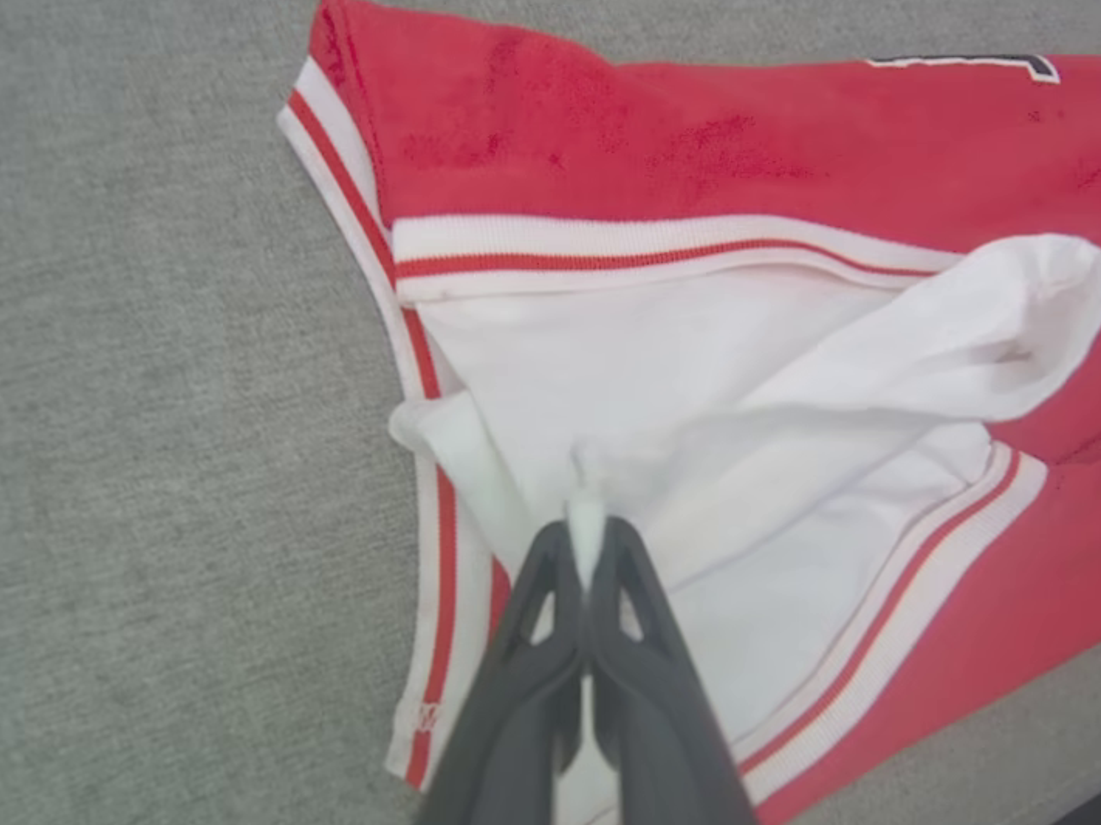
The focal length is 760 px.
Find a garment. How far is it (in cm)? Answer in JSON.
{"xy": [663, 208], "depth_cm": 19.0}
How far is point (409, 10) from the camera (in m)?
0.194
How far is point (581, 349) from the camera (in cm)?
17.7
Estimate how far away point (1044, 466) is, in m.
0.209
